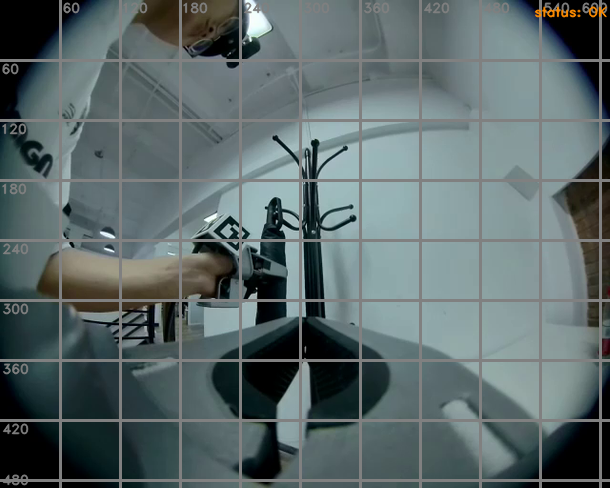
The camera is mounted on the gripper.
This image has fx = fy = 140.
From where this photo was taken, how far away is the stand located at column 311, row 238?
425 millimeters.
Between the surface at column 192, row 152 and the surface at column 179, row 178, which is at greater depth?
The surface at column 179, row 178.
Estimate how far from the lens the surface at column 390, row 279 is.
589 millimeters.
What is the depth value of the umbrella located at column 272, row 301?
307 millimeters.
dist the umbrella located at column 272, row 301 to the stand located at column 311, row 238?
208 millimeters.
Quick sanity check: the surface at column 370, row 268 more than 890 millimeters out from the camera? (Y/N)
N.
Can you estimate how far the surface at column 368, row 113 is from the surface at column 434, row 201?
944 millimeters.
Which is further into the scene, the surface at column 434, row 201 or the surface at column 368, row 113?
The surface at column 368, row 113.
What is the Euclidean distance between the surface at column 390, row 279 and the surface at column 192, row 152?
3944 millimeters.
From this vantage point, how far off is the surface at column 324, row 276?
717 millimeters.
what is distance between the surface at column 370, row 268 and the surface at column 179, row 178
4338 millimeters.
